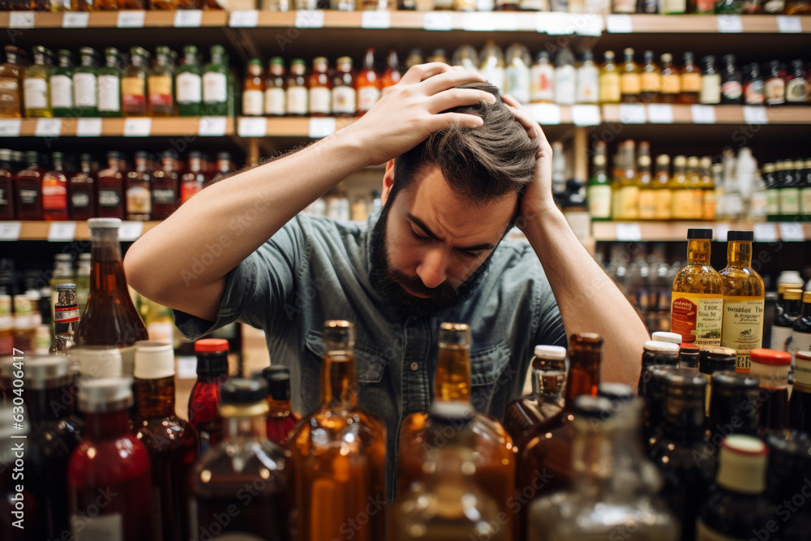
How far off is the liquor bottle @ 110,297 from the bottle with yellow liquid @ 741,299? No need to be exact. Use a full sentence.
The bottle with yellow liquid @ 741,299 and the liquor bottle @ 110,297 are 817 mm apart.
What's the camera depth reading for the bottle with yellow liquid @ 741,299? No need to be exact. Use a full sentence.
The bottle with yellow liquid @ 741,299 sits 761 mm from the camera.
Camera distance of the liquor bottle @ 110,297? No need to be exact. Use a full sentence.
Along the camera's viewing axis, the liquor bottle @ 110,297 is 628 mm out.
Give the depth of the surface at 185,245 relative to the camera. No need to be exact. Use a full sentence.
From the lens, the surface at 185,245 is about 837 mm away.
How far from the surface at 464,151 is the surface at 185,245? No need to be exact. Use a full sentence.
Measured in 3D, the distance from the surface at 185,245 to the surface at 464,151 is 463 mm.
